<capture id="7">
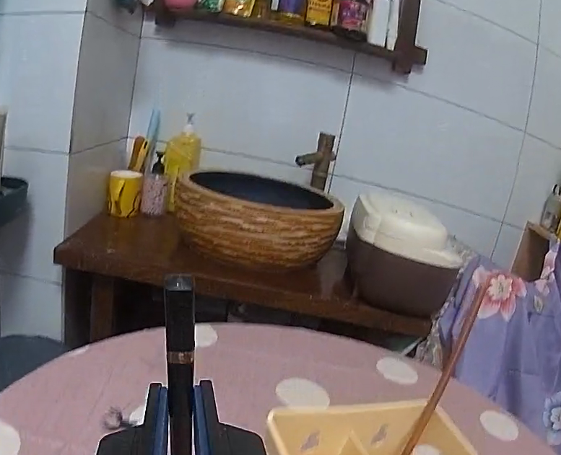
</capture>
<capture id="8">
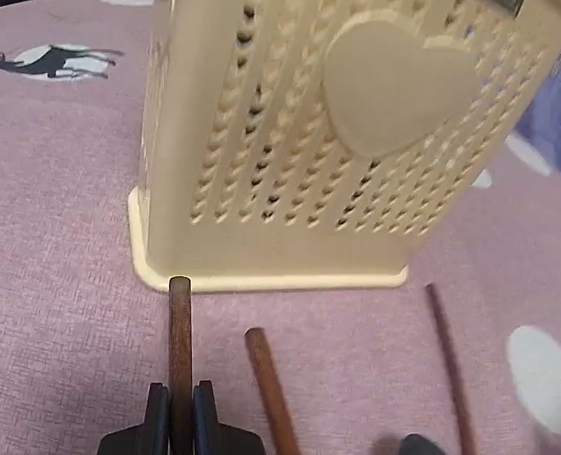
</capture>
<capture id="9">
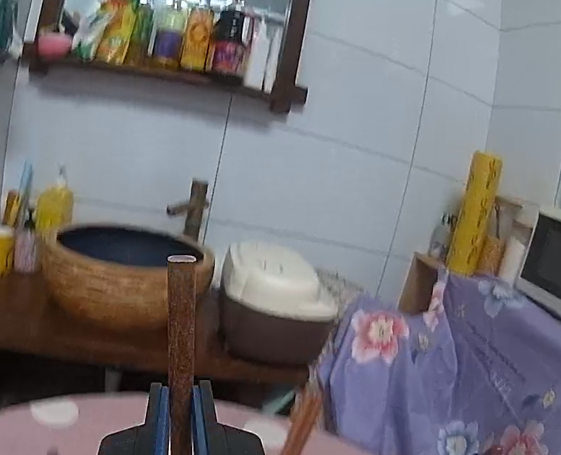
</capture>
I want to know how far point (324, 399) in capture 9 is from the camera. 898 millimetres.
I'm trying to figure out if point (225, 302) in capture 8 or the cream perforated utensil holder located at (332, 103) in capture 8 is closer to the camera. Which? The cream perforated utensil holder located at (332, 103) in capture 8.
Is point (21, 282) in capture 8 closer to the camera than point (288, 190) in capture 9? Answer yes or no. Yes.
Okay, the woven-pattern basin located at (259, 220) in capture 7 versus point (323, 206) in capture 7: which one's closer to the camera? The woven-pattern basin located at (259, 220) in capture 7.
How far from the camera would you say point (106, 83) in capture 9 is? 1092 millimetres.
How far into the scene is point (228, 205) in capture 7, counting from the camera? 851 millimetres.
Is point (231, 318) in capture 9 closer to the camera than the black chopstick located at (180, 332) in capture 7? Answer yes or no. No.
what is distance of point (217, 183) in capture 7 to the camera 1114 millimetres.
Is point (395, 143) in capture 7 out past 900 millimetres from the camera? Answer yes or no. Yes.
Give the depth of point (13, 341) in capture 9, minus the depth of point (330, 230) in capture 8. 535 millimetres.
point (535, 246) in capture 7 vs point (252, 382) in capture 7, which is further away Point (535, 246) in capture 7.
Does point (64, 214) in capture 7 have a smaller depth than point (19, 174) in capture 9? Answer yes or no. Yes.
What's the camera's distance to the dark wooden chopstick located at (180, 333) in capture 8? 141 millimetres.
